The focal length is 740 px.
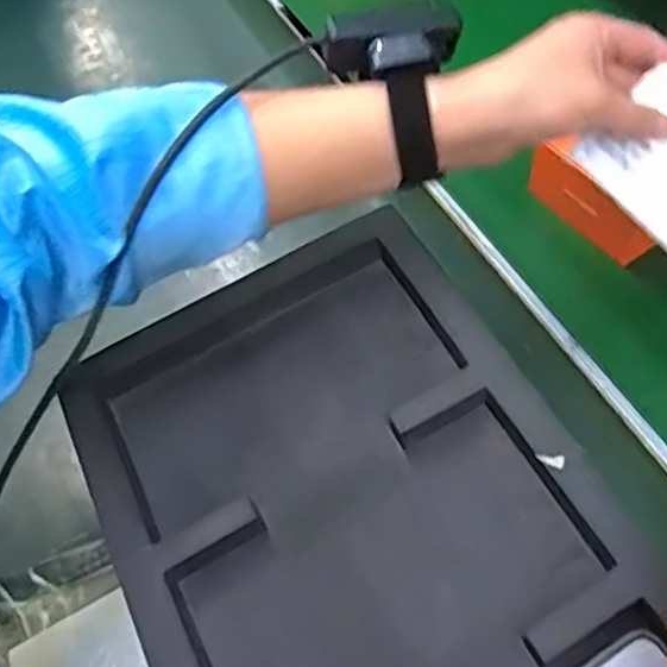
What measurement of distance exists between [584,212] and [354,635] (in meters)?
0.33

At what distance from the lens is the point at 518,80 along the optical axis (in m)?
0.35

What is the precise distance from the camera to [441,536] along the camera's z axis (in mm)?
368

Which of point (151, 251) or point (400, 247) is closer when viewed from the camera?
point (151, 251)

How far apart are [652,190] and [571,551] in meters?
0.19

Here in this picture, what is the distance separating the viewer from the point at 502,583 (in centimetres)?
35.1

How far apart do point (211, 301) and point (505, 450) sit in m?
0.18

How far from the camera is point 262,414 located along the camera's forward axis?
41.8 cm

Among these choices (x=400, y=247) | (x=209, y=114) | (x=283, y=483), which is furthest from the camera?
(x=400, y=247)

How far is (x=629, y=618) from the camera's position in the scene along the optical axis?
32.2 centimetres

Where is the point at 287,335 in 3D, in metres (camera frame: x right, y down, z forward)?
(-0.027, 0.001, 0.440)

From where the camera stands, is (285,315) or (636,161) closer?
(636,161)

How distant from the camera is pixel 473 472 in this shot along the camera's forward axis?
381 millimetres

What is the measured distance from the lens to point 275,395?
0.42 m

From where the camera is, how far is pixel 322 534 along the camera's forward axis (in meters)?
0.38

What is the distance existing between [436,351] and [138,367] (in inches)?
6.79

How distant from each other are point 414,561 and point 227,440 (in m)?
0.12

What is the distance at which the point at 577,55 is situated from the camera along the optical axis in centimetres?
35.9

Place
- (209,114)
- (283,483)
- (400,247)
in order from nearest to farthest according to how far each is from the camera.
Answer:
(209,114)
(283,483)
(400,247)

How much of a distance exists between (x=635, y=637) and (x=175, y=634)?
0.656 ft

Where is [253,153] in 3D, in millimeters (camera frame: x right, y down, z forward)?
(-39, -90, 365)

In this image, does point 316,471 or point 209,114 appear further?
point 316,471

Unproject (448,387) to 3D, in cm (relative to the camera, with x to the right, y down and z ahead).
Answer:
(5.9, 2.7, 38.1)
